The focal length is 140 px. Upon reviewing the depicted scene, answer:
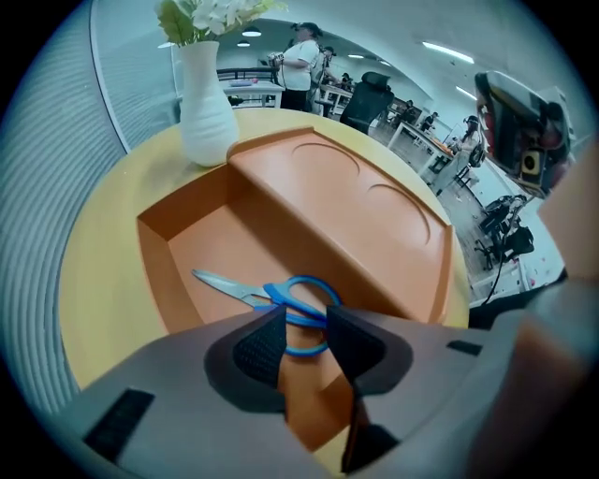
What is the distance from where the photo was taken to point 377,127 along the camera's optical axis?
140.29 inches

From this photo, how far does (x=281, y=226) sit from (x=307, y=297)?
74 mm

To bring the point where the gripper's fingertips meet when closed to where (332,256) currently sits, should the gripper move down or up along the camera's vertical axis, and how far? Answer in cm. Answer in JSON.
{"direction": "up", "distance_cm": 4.0}

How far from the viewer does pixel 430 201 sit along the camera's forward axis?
31.2cm

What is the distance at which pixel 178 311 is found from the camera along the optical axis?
87 mm

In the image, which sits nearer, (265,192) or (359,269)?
(359,269)

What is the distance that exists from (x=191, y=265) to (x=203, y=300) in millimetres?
42

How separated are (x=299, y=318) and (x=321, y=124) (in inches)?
22.70

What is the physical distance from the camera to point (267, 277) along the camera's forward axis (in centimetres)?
13.9

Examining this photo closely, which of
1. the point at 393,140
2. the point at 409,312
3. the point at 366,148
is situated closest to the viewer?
the point at 409,312

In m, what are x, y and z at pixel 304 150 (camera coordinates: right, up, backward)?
(0.004, 0.112, -0.160)

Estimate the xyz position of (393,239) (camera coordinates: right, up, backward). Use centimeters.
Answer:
(8.2, 0.0, -11.4)

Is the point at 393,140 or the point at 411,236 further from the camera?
the point at 393,140

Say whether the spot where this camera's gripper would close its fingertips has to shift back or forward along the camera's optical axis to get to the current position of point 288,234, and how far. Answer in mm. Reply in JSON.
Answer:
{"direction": "forward", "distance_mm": 24}

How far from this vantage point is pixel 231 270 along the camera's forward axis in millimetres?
137

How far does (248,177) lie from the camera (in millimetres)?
125

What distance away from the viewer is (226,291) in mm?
126

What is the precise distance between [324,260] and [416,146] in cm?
626.0

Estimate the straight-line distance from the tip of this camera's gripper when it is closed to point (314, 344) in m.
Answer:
0.05

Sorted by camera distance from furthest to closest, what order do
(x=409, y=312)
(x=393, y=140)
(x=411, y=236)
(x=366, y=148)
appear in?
(x=393, y=140) > (x=366, y=148) > (x=411, y=236) > (x=409, y=312)

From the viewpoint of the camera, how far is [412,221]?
130mm

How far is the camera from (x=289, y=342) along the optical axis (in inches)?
4.59

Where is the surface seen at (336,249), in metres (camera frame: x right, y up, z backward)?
(0.026, -0.007, -0.103)

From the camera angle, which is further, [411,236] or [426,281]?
[411,236]

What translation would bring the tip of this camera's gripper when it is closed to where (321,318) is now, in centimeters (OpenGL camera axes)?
(1.1, -2.2, -1.4)

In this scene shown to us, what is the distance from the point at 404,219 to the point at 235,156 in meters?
0.19

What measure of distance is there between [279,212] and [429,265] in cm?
15.0
